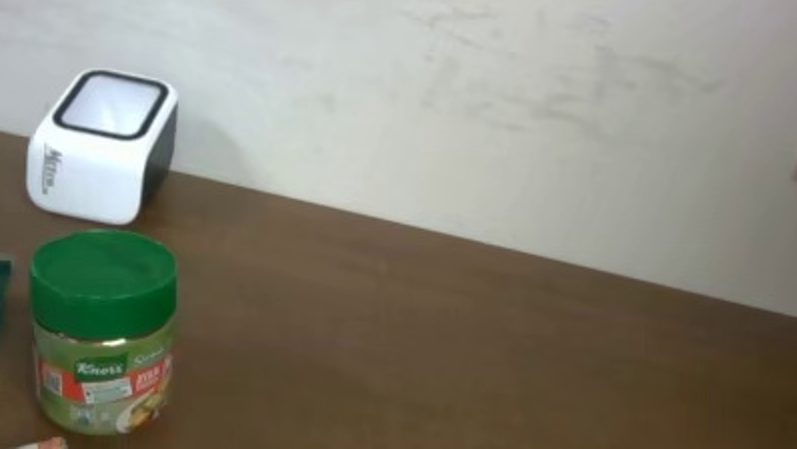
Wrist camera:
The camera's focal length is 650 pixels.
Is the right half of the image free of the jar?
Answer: Yes
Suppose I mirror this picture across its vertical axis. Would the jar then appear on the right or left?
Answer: Right
